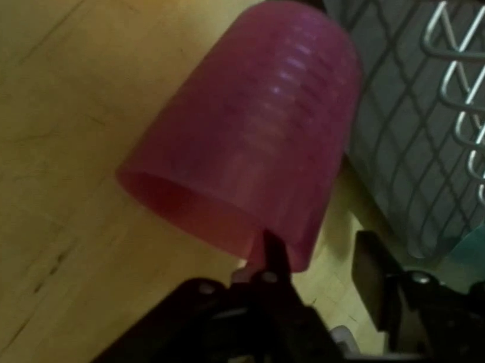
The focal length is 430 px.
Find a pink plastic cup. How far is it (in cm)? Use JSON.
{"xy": [230, 166], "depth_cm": 13.2}
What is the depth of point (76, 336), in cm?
17.7
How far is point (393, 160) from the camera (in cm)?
26.0
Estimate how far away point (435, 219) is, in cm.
31.2
